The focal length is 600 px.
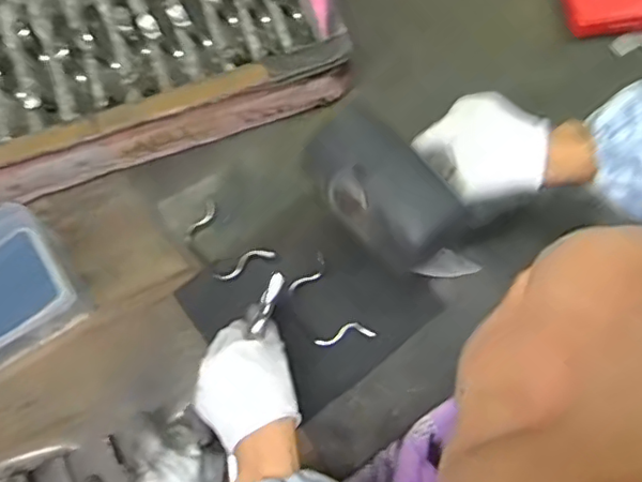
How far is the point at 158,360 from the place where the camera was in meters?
0.583

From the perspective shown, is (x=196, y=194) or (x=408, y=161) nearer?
(x=408, y=161)

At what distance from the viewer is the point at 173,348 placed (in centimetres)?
58.6

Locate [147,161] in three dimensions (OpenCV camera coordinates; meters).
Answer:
(-0.184, -0.084, 0.638)

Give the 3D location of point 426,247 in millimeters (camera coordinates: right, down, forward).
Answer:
(69, 5, 395)

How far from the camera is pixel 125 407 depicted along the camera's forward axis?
22.32 inches

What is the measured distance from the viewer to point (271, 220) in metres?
0.624

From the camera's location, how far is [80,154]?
592 millimetres

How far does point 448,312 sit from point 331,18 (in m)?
0.313

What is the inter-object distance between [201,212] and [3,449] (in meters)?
0.289

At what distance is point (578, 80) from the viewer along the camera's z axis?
714mm

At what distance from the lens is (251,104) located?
61.0 cm

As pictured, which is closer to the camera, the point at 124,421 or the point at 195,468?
the point at 195,468

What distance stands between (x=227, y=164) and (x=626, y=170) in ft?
1.248

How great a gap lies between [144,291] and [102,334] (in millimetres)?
58

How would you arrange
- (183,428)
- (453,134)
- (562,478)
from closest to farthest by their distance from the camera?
(562,478) < (453,134) < (183,428)

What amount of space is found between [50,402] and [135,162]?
0.827ft

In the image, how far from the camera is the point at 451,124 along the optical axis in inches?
18.75

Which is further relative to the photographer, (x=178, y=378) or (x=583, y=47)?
(x=583, y=47)

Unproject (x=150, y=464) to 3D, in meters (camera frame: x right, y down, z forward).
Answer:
(-0.143, 0.186, 0.505)

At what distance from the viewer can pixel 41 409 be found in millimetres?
580

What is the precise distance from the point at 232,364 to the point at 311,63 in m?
0.295

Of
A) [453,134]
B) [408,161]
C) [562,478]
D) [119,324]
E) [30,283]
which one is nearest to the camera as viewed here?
[562,478]
